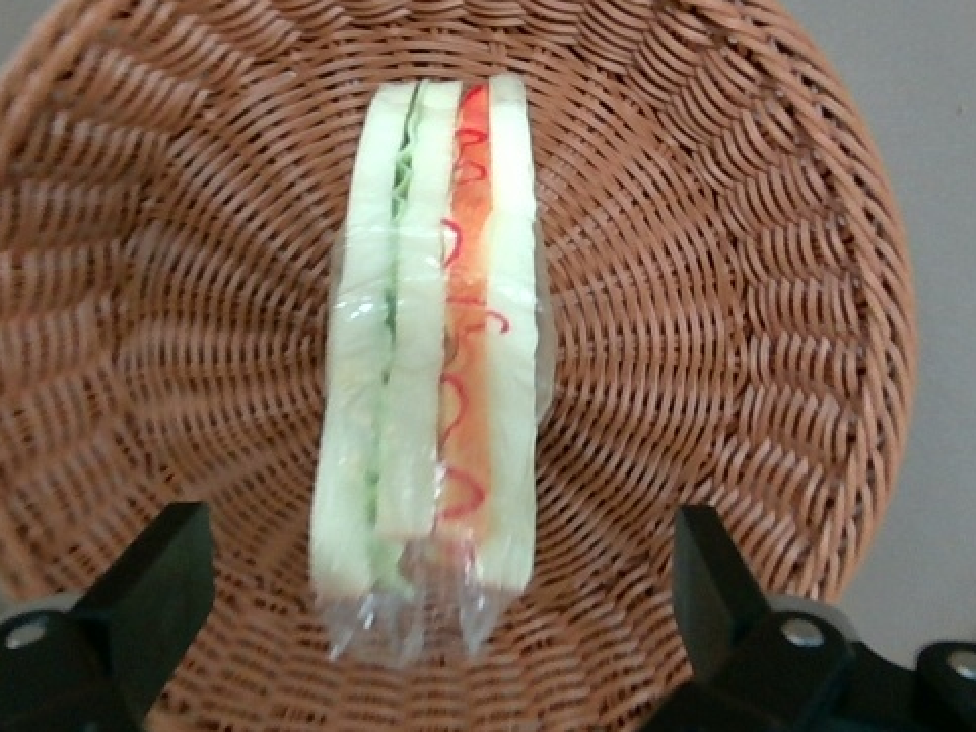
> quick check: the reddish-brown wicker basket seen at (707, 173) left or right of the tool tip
Right.
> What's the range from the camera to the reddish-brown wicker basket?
26.8 centimeters.
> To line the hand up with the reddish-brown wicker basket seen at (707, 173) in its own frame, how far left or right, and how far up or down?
8.1 centimeters to the right and 6.6 centimeters up.
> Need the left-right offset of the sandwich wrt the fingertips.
0.6 centimeters to the left.
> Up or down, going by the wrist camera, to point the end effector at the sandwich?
Up.
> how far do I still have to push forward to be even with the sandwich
2.5 centimeters.
